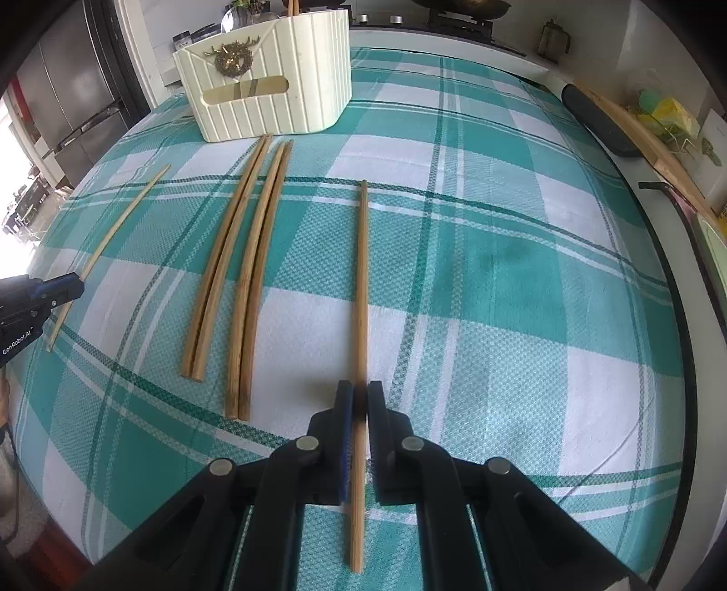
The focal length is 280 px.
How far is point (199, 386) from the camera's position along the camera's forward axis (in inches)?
5.04

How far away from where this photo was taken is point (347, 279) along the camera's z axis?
0.15 metres

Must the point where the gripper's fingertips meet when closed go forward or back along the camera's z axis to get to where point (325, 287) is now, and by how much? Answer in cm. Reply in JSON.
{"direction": "forward", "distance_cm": 2.2}

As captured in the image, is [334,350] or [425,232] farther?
[425,232]

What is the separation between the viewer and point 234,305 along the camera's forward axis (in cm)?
14.5

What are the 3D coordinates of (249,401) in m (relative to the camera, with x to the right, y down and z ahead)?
(-0.053, 0.042, 0.124)

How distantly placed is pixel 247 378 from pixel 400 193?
15.3 centimetres

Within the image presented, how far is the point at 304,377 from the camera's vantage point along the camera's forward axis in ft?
0.43

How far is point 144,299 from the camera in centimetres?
15.2

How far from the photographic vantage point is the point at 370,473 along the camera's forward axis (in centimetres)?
11.1

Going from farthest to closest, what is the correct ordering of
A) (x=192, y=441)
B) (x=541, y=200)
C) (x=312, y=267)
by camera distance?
1. (x=541, y=200)
2. (x=312, y=267)
3. (x=192, y=441)

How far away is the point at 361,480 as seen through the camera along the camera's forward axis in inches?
4.28

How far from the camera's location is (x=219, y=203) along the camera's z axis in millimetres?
187

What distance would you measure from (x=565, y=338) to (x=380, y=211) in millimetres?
143

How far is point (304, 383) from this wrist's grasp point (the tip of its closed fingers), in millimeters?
27

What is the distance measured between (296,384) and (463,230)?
137mm

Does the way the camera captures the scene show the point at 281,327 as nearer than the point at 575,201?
Yes

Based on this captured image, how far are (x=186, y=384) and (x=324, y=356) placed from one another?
0.08 metres

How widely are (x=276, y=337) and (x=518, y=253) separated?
6.17 inches

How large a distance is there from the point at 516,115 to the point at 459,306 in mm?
334

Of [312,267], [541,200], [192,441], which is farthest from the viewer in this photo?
[541,200]

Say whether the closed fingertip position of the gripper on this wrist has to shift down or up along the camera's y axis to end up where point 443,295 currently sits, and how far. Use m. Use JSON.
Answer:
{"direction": "up", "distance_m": 0.047}

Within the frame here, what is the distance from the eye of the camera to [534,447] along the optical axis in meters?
0.11

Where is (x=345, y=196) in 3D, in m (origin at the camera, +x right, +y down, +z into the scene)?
(-0.009, -0.082, 0.182)

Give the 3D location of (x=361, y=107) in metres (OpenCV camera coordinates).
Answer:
(0.004, -0.231, 0.251)

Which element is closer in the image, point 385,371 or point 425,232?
point 385,371

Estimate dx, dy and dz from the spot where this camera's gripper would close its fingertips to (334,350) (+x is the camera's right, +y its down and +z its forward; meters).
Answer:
(-0.013, -0.019, 0.007)
